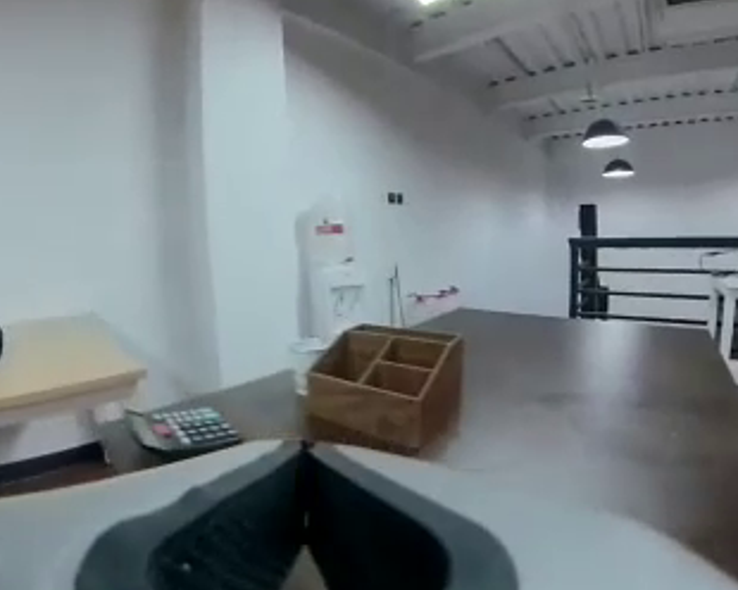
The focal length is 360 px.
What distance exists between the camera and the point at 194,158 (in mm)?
1518

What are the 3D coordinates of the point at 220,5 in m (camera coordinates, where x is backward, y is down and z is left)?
(-1.375, -1.458, 0.690)

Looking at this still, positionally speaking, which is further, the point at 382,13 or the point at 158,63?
the point at 382,13

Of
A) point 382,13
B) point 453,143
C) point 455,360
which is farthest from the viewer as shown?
point 453,143

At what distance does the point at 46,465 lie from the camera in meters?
1.207

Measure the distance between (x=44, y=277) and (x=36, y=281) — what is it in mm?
38

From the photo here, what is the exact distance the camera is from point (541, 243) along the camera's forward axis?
5728mm

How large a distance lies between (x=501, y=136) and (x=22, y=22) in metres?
4.834

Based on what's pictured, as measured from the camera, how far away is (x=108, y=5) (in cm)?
113.8

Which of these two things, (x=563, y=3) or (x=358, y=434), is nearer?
(x=358, y=434)

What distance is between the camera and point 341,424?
49.3 centimetres

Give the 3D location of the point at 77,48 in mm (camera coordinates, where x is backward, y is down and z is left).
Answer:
(-1086, -1139, 1292)

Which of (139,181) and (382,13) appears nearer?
(139,181)

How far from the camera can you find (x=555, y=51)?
3.118 metres

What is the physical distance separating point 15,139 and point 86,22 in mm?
674

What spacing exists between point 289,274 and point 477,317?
107.3 centimetres

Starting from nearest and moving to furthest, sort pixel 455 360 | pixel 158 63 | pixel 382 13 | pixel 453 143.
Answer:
pixel 455 360, pixel 158 63, pixel 382 13, pixel 453 143

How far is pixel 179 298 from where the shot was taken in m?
1.670

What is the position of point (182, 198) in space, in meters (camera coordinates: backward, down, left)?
(-1.619, -0.491, 0.940)

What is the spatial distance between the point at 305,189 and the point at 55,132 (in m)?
1.457

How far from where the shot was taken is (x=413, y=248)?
311.1 cm

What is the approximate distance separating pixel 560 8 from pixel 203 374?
3302 mm

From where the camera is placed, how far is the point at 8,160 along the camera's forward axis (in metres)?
0.972
